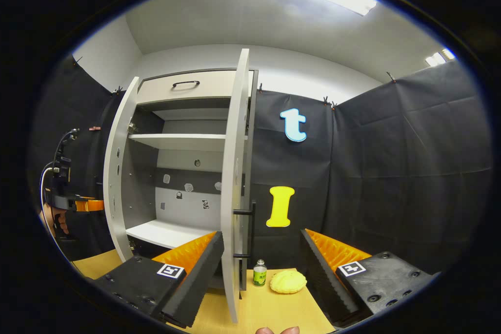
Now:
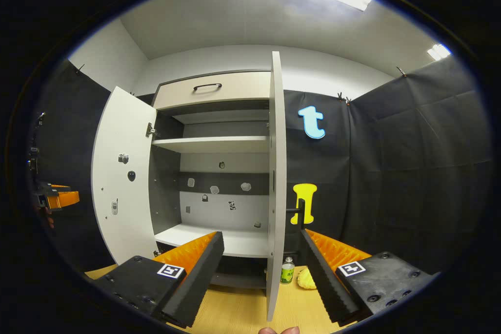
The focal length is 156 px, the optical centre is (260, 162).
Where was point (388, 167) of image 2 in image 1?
[369, 173]
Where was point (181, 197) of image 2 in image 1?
[157, 193]
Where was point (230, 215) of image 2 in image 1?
[203, 214]
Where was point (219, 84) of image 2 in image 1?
[197, 82]
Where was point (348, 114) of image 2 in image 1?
[332, 119]
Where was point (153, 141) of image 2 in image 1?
[130, 135]
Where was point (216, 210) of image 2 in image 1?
[190, 208]
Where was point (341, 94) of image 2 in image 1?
[326, 98]
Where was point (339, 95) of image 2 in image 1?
[324, 99]
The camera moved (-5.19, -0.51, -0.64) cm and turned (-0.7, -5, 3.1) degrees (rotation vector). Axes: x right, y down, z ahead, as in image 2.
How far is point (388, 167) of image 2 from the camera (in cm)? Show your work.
Same point in image 1: (369, 173)
Lens distortion: too large to triangulate
Depth by eye ~ 63.8 cm
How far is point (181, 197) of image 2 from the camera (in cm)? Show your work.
Same point in image 1: (157, 193)
Lens distortion: too large to triangulate
Depth by eye ~ 68.5 cm
